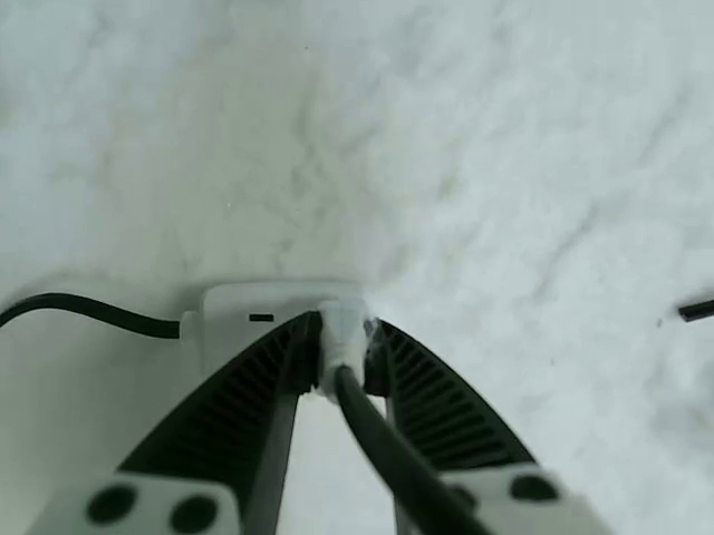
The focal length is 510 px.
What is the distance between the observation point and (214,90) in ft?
0.545

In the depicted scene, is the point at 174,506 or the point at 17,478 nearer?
the point at 174,506

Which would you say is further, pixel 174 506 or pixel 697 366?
pixel 697 366

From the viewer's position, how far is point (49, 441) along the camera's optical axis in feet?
0.546

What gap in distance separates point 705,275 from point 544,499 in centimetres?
11.9

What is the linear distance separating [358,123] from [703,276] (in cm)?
11.8

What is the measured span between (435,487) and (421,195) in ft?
0.335

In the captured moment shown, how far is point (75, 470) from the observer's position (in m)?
0.166

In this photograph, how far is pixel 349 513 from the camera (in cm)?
16.4

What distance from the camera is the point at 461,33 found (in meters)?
0.161

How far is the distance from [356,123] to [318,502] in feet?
0.402

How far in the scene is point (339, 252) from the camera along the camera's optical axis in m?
0.162

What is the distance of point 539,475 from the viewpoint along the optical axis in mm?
80

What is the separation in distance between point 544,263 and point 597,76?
6.0 centimetres

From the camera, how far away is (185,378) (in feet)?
0.539

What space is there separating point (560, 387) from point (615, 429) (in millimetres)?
22

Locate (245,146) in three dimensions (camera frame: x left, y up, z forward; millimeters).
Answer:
(34, 37, 164)

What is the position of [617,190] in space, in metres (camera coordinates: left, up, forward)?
(-0.083, 0.022, 0.158)

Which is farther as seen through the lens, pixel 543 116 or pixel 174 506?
pixel 543 116

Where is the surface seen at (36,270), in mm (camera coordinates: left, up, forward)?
(103, -3, 166)

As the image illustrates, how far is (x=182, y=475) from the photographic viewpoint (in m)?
0.080
